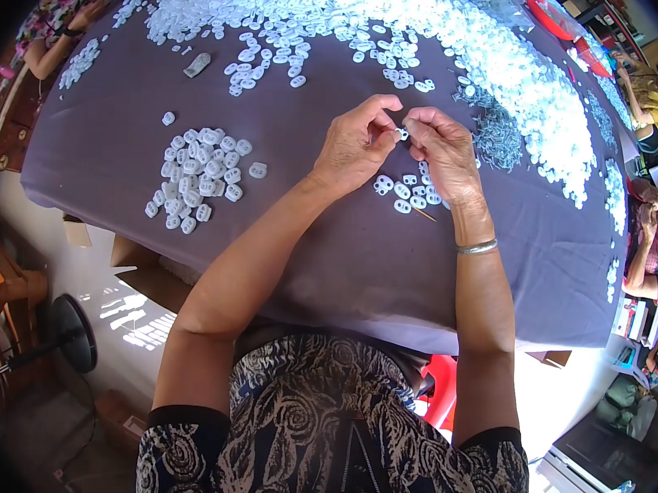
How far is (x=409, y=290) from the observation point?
31.3 centimetres

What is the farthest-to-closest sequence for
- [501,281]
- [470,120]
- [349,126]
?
[470,120]
[501,281]
[349,126]

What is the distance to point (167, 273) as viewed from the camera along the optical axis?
71.5 centimetres

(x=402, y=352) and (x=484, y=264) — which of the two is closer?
(x=484, y=264)

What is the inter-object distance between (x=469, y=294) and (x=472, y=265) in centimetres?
3.6

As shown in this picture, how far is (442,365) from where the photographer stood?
1.308ft

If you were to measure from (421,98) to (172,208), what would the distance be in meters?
0.376

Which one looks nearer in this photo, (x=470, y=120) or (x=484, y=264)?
(x=484, y=264)

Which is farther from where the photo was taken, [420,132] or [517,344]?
[517,344]

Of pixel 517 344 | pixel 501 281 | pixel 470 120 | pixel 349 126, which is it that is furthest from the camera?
pixel 517 344

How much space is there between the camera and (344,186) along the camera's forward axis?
0.251m

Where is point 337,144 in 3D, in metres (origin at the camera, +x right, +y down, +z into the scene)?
(0.008, -0.102, 0.238)

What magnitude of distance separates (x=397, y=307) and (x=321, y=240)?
0.132m

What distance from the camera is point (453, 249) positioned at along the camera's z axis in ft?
1.034

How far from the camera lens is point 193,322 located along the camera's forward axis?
237mm

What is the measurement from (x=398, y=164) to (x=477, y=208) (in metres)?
0.117

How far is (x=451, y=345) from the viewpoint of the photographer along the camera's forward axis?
1.206ft

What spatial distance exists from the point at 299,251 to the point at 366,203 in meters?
0.100

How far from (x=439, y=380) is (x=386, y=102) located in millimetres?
449

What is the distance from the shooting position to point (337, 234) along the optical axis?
30.3 centimetres

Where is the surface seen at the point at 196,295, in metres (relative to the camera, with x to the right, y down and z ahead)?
(-0.146, 0.052, 0.248)

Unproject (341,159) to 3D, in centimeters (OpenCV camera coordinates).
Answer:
(1.2, -8.6, 24.0)

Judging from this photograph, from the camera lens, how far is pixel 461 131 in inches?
9.43
